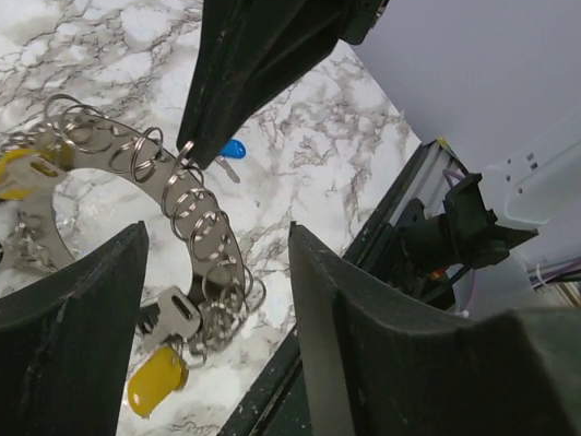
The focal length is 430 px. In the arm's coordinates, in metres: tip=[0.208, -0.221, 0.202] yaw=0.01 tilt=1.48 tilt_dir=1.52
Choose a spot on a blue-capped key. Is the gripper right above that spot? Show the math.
Blue-capped key: at (234, 153)
Going straight down, the gripper lands at: (65, 341)
Error right in the image ≈ 0.126 m
Error up in the image ≈ 0.203 m
Image right, in the arm's axes = (cos(yaw), sin(yaw)) = (cos(0.01), sin(0.01)) = (1.000, 0.010)
Image up, in the arm's axes = (-sin(yaw), cos(yaw)) = (-0.010, 1.000)
Move = error right × image right + error up × image up = 0.126 × (1.000, 0.010) + 0.203 × (-0.010, 1.000) = (0.124, 0.204) m
New position = tip + move = (0.208, -0.221) + (0.124, 0.204) = (0.332, -0.017) m
Distance to move = √(0.124² + 0.204²) = 0.239 m
Lined up (within 0.02 m)? 0.239 ≥ 0.02, so no
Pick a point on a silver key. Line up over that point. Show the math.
Silver key: at (180, 318)
Going straight down, the gripper lands at: (65, 341)
Error right in the image ≈ 0.012 m
Error up in the image ≈ -0.016 m (measured in the arm's xy plane; from this camera angle, the point appears above the landing spot)
Image right, in the arm's axes = (cos(yaw), sin(yaw)) = (cos(0.01), sin(0.01)) = (1.000, 0.010)
Image up, in the arm's axes = (-sin(yaw), cos(yaw)) = (-0.010, 1.000)
Move = error right × image right + error up × image up = 0.012 × (1.000, 0.010) + (-0.016) × (-0.010, 1.000) = (0.012, -0.016) m
New position = tip + move = (0.208, -0.221) + (0.012, -0.016) = (0.220, -0.237) m
Distance to move = √(0.012² + (-0.016)²) = 0.02000 m
Lined up to begin with (within 0.02 m)? 0.02000 ≥ 0.02, so no
